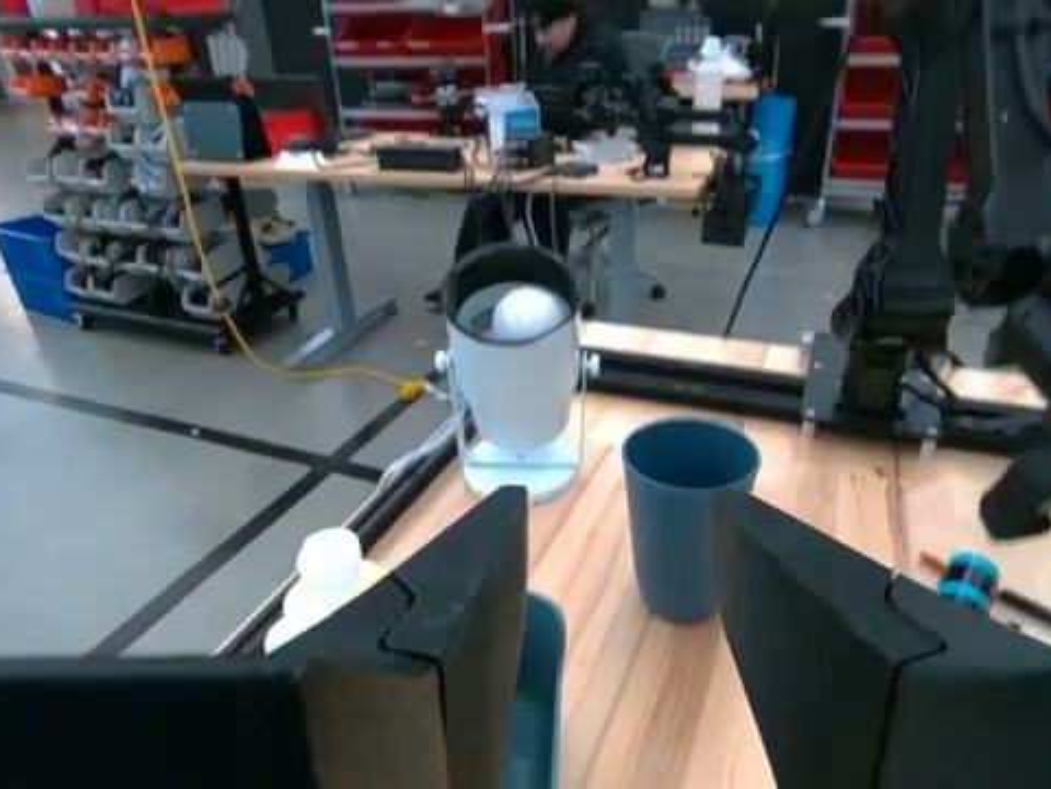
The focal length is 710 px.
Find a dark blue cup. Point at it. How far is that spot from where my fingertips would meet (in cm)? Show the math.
Where the fingertips would meet: pixel (623, 524), depth: about 11.0 cm
Dark blue cup: pixel (690, 459), depth: about 48.0 cm
Ahead = object depth - fingertip depth = 48.0 - 11.0 = 37.0 cm
Right of the fingertips: about 8.0 cm
Down from the fingertips: about 2.0 cm
Distance = sqrt(ahead^2 + right^2 + down^2) = sqrt(37.0^2 + 8.0^2 + 2.0^2) = 37.9 cm
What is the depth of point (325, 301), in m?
3.022
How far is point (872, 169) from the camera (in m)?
4.032
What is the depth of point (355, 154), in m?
2.405
